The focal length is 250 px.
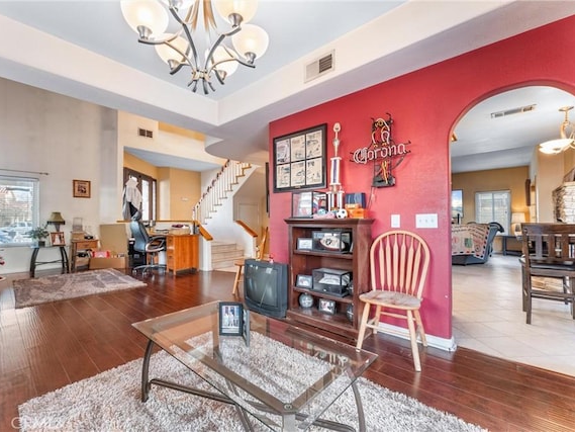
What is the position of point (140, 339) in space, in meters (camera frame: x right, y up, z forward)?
(-1.37, -1.15, 2.35)

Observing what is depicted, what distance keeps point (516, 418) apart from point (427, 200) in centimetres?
157

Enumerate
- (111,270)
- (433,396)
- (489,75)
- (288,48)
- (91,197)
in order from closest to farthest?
1. (433,396)
2. (489,75)
3. (288,48)
4. (111,270)
5. (91,197)

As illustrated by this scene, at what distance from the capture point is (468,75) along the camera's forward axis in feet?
7.23

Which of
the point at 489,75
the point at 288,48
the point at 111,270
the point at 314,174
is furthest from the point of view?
the point at 111,270

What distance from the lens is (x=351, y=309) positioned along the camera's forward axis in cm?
266

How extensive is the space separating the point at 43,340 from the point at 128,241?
4.40 m

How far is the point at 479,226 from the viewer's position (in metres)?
6.12

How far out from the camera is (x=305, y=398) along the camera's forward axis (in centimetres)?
108

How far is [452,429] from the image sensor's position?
136cm

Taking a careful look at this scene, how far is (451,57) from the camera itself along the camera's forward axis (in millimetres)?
2257

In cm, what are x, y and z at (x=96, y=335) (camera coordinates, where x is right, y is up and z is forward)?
(-186, -116, 244)

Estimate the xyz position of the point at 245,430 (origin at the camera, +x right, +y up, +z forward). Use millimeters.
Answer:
(-218, -1100, 1304)

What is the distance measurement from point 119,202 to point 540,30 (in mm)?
8175

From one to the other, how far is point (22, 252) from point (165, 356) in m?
5.80

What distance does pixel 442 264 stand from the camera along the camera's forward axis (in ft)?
7.54

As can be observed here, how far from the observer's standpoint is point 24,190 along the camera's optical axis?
216 inches

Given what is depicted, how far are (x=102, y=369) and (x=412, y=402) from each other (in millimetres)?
2174

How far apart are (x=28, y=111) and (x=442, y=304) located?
840 centimetres

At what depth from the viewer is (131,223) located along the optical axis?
209 inches

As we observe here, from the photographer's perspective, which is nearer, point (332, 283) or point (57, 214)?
point (332, 283)

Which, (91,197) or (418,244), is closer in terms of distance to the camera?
(418,244)

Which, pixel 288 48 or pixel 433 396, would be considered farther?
pixel 288 48
